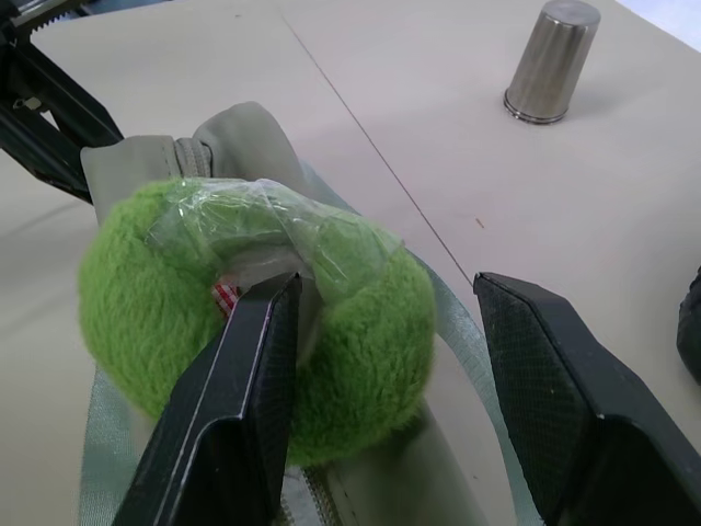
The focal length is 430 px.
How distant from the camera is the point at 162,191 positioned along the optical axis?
4.25 inches

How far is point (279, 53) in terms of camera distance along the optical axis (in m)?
0.469

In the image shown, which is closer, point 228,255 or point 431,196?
point 228,255

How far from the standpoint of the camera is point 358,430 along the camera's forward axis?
0.090m

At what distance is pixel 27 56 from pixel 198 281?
141 mm

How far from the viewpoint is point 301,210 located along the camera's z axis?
0.339ft

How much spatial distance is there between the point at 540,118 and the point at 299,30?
292mm

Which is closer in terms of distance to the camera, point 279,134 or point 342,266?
point 342,266

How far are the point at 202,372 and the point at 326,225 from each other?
47 millimetres

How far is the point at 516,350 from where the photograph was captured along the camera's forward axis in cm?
8.1

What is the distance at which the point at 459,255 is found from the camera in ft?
1.046

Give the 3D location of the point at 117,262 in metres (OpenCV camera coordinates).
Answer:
(-0.052, 0.000, 0.097)

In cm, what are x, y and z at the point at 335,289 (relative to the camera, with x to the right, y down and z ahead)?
(-0.2, 0.6, 9.6)

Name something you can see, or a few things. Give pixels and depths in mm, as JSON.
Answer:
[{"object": "green plush keychain", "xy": [367, 340], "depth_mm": 90}]

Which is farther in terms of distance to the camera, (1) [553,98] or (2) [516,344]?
(1) [553,98]

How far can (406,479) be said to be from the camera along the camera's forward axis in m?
0.103

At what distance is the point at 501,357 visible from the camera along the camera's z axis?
0.090 m

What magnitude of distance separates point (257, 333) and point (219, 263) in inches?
1.52
